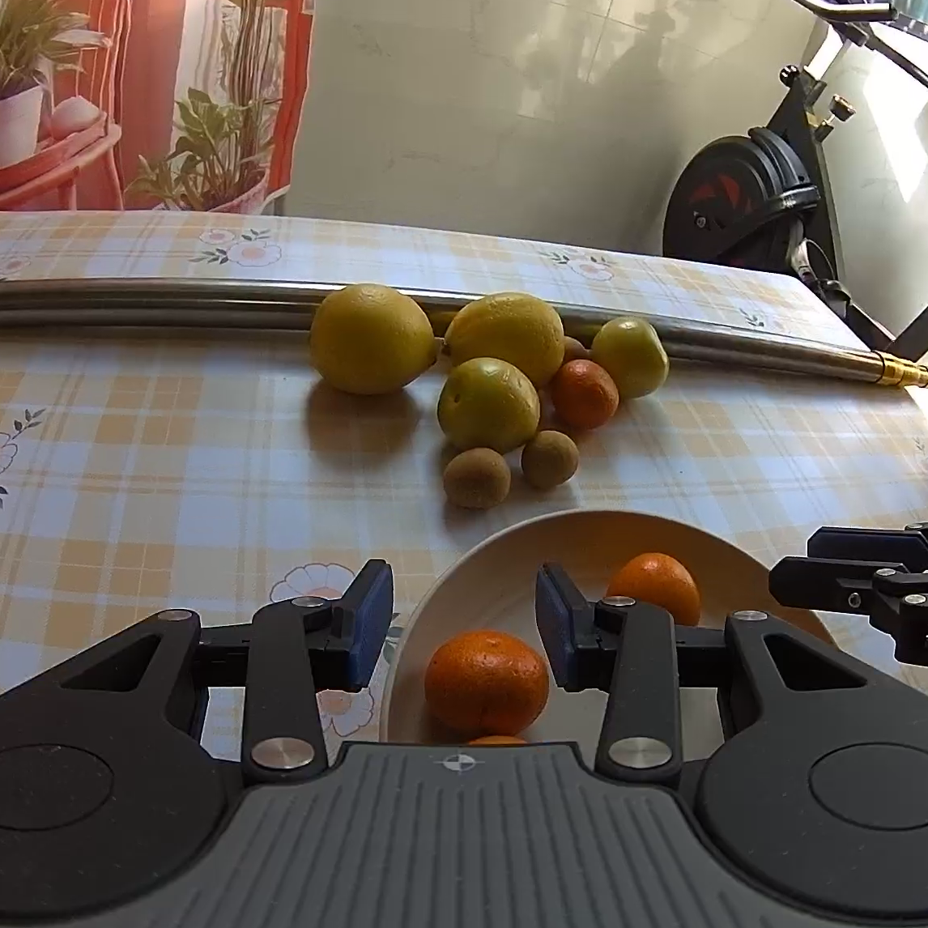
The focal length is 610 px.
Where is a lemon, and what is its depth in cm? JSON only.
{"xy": [371, 335], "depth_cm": 27.5}
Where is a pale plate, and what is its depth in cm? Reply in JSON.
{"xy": [487, 591], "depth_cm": 21.8}
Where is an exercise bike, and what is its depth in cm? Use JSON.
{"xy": [753, 200], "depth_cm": 111.8}
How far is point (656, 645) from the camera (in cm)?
8.5
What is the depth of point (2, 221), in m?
0.368
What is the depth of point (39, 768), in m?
0.048
